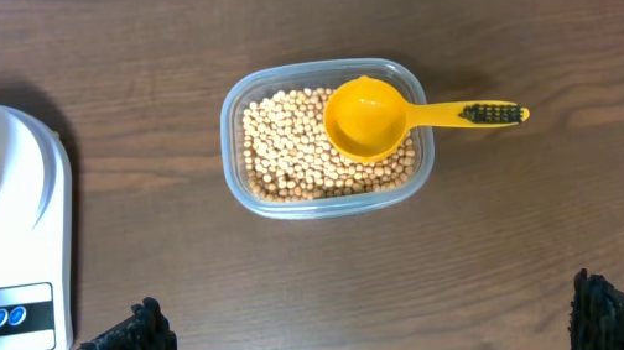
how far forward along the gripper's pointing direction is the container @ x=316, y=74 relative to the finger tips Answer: 0.256 meters.
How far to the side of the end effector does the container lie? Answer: 0.035 meters to the left.
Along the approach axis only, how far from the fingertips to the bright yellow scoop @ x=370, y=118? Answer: 0.241 meters.
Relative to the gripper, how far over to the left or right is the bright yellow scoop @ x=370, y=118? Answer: 0.009 meters to the right.
